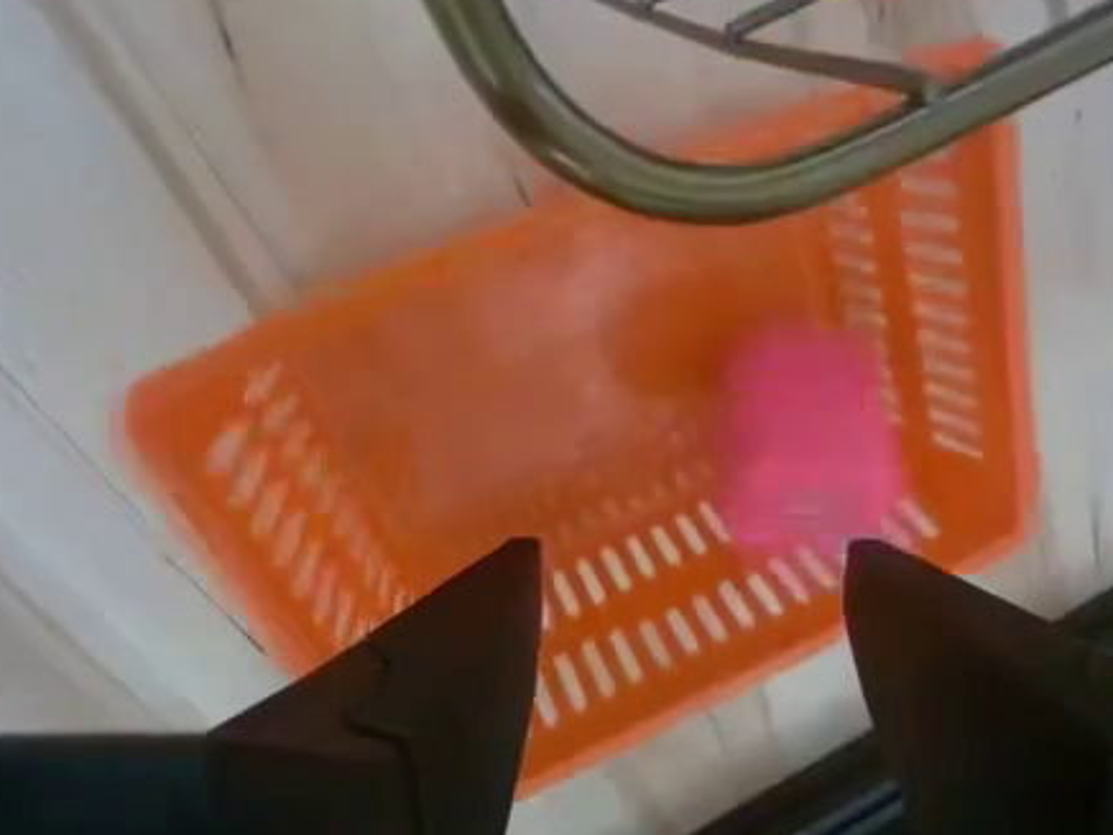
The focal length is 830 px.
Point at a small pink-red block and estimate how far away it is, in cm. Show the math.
Pixel: (813, 440)
Edges: (813, 328), (813, 545)
Span in pixels = 545 - 328 = 217 px
Real span ~ 5.2 cm
Depth = focal length * real span / span in pixels = 830 * 5.2 / 217 = 19.9 cm
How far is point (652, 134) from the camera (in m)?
0.184
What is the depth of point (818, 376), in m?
0.192
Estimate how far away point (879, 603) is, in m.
0.095
